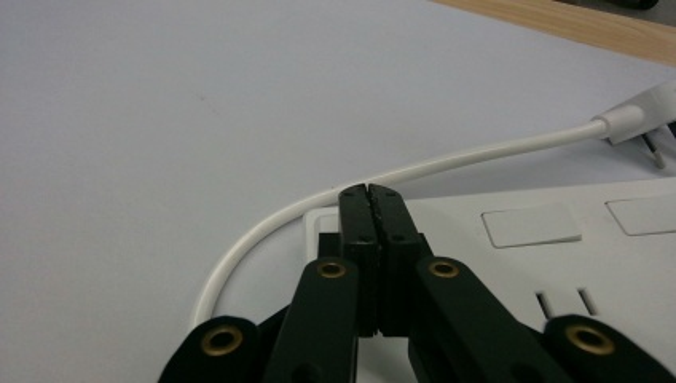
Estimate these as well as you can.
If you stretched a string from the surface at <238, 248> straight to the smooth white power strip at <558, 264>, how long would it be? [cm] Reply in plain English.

Approximately 11.3 cm.

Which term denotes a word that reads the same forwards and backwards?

A palindrome.

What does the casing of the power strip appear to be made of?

It appears to be made of plastic.

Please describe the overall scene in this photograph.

A black gripper with closed jaws is positioned over a white power strip that rests on a pale surface. A white cable curves behind the gripper towards a white plug at the right. A strip of light wood-coloured edging is visible in the upper right corner.

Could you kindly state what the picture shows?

The picture shows a black gripper above a white power strip, with a white cable and plug lying nearby on a pale surface.

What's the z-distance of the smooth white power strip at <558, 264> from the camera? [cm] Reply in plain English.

Maybe 10.7 cm.

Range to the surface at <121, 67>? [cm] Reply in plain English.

Roughly 22.9 cm.

